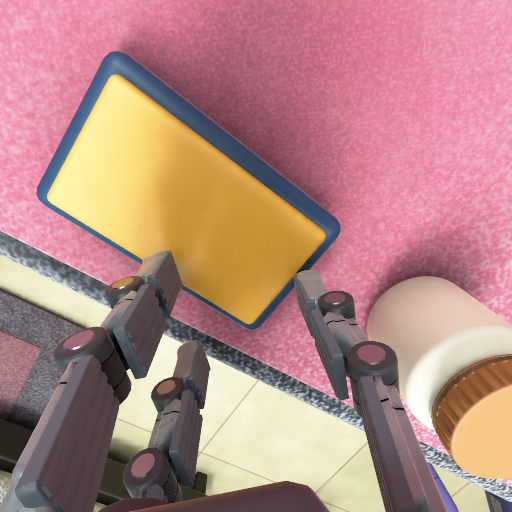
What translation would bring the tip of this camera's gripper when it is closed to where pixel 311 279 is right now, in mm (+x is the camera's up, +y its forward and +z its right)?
(20, 2, 32)

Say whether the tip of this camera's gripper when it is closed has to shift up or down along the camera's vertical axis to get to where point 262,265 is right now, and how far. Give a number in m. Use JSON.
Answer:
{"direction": "up", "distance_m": 0.026}

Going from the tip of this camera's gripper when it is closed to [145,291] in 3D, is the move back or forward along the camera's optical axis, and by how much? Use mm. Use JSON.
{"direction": "back", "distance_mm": 34}

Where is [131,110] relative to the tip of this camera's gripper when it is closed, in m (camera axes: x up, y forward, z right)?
(0.098, -0.004, -0.052)

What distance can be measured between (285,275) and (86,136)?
4.74 inches

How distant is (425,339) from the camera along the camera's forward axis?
0.585 ft

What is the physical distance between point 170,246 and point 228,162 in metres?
0.05

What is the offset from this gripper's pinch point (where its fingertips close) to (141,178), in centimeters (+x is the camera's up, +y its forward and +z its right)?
(7.0, 0.7, -5.1)

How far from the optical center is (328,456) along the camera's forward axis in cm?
142.3

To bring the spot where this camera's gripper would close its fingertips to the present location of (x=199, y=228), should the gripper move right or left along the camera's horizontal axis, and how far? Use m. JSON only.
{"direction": "left", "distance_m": 0.024}

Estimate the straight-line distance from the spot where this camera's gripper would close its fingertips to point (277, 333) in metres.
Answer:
0.10

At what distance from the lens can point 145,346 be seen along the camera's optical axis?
0.346ft

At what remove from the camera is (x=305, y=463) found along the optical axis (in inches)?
56.43

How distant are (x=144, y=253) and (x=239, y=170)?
2.64 inches

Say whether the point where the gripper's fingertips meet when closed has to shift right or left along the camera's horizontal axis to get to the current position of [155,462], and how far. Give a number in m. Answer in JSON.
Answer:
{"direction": "left", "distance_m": 0.030}

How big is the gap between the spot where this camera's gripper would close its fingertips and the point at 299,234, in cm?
5.5

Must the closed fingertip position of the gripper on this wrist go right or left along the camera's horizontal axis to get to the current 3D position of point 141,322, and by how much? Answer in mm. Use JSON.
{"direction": "left", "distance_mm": 33}

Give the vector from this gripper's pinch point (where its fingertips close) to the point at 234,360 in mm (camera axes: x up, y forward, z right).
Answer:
(-53, 109, -12)

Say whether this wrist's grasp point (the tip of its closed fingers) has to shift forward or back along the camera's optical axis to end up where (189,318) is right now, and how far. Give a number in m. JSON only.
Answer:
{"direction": "forward", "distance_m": 0.086}

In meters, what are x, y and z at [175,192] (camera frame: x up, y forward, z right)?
(0.032, 0.161, -0.040)
